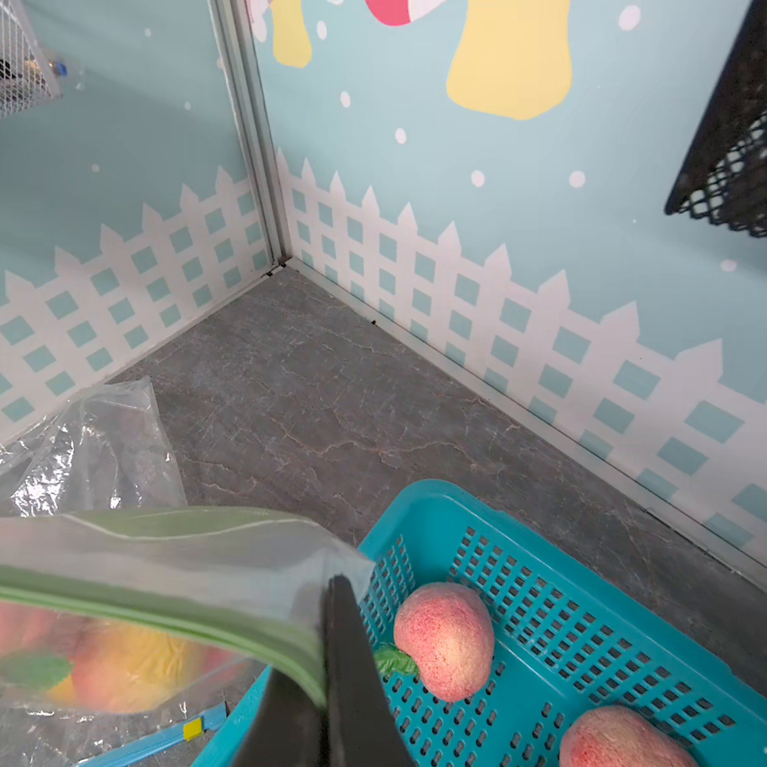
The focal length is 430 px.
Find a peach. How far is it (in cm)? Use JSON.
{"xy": [441, 628], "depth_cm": 30.4}
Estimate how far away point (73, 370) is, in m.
0.627
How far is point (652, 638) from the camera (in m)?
0.258
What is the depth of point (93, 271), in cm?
57.6
